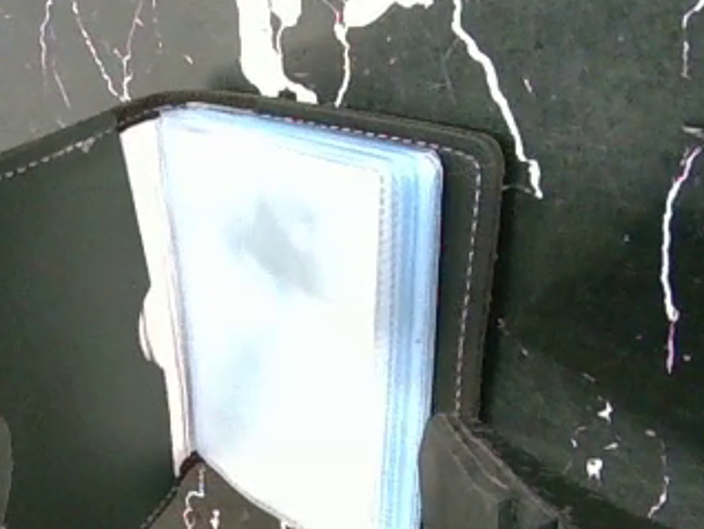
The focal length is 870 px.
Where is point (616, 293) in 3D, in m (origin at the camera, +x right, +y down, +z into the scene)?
(0.047, 0.005, 0.161)

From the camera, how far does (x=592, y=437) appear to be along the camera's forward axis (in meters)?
0.174

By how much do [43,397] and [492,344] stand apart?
9.6 centimetres

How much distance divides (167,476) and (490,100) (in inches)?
5.01

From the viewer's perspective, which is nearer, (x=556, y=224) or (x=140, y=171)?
(x=556, y=224)

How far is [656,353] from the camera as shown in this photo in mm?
161

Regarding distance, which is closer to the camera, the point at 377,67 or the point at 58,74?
the point at 377,67

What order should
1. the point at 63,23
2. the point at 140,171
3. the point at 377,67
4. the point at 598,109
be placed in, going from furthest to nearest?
1. the point at 63,23
2. the point at 140,171
3. the point at 377,67
4. the point at 598,109

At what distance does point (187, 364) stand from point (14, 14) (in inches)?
4.11

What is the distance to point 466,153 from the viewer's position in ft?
0.539

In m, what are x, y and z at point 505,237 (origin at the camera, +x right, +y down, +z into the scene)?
(0.029, -0.005, 0.170)

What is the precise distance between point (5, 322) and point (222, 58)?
7.4 centimetres

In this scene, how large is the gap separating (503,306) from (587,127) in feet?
0.129

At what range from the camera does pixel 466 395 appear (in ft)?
0.594

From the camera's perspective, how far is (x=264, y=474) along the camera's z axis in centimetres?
21.2

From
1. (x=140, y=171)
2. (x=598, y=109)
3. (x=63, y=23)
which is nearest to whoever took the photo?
(x=598, y=109)

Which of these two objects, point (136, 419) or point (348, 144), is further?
point (136, 419)

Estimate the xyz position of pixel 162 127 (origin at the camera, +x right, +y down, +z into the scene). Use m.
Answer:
(-0.042, -0.030, 0.192)

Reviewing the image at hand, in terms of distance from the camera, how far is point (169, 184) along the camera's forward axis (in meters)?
0.196

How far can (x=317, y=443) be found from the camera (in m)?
0.195

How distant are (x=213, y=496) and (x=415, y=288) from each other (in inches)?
4.56

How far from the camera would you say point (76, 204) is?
0.598ft

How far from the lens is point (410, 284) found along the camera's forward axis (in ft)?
0.556
